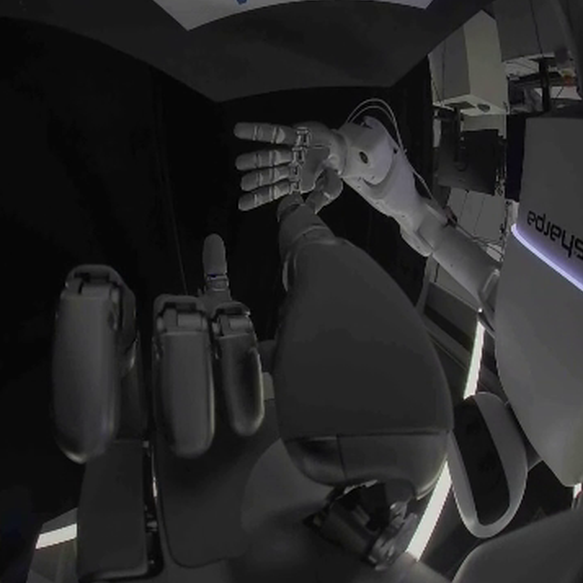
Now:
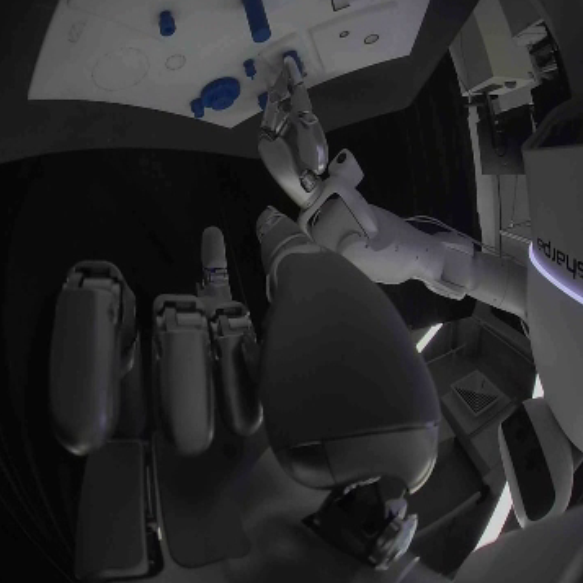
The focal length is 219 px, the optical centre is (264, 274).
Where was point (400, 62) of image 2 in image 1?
[408, 18]
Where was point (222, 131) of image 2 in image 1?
[177, 31]
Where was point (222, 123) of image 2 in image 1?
[178, 15]
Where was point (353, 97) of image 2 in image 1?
[342, 42]
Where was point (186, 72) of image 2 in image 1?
out of view
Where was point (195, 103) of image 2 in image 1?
out of view
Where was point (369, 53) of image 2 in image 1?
out of view
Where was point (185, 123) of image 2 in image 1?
out of view
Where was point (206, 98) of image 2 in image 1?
out of view
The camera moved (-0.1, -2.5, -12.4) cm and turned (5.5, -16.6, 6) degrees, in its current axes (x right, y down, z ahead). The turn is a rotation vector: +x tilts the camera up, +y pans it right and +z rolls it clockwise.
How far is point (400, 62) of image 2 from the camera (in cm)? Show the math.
In image 1: (408, 18)
Lens distortion: too large to triangulate
Depth ≈ 29.3 cm
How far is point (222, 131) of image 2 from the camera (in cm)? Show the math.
In image 1: (177, 31)
Lens distortion: too large to triangulate
Depth ≈ 46.6 cm
